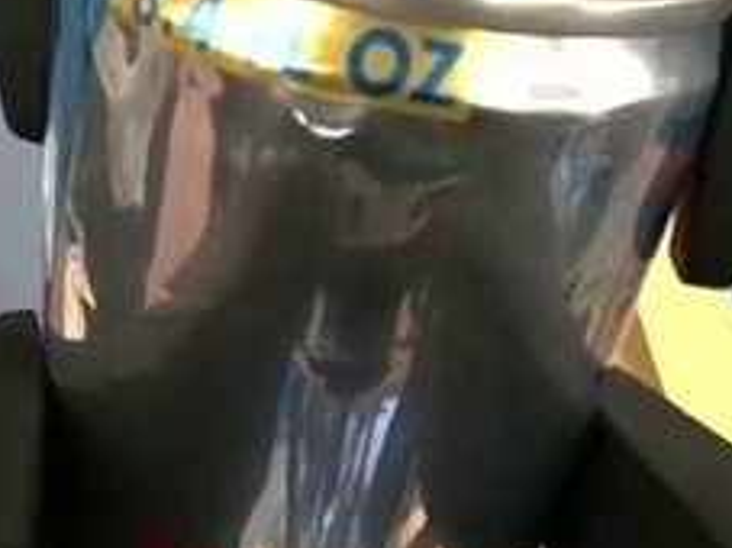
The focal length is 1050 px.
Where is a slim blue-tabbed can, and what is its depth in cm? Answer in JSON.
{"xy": [372, 253], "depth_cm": 7.3}
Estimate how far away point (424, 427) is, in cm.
8.0
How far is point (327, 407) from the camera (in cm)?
7.8
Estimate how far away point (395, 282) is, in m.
0.07
